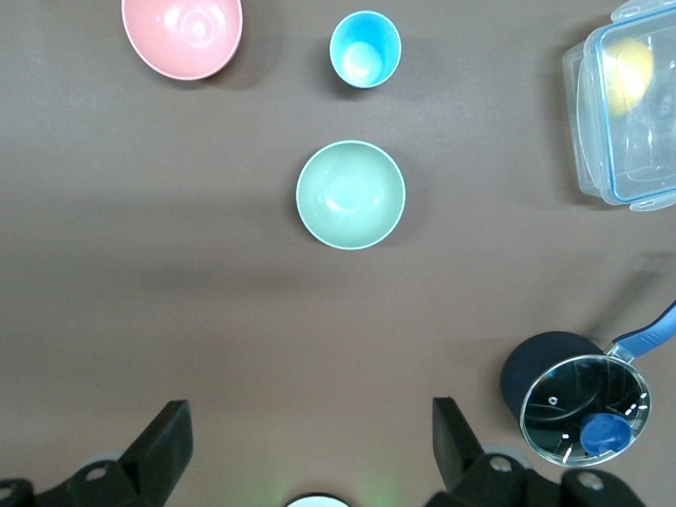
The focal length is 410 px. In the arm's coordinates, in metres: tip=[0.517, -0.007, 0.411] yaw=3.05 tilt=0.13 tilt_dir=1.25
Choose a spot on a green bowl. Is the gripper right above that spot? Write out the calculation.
Green bowl: pixel (351, 190)
Spot straight below the gripper: (338, 227)
Gap right in the image ≈ 0.018 m
Gap up in the image ≈ 0.047 m
Image right, in the arm's axes = (cos(yaw), sin(yaw)) = (cos(3.05), sin(3.05)) = (-0.996, 0.091)
Image up, in the arm's axes = (-sin(yaw), cos(yaw)) = (-0.091, -0.996)
Move = gap right · image right + gap up · image up = 0.018 · (-0.996, 0.091) + 0.047 · (-0.091, -0.996) = (-0.022, -0.045) m
Target = tip + move = (0.517, -0.007) + (-0.022, -0.045) = (0.495, -0.052) m
Length of the move = √((-0.022)² + (-0.045)²) = 0.050 m
Lined up (within 0.02 m)? 0.050 ≥ 0.02, so no
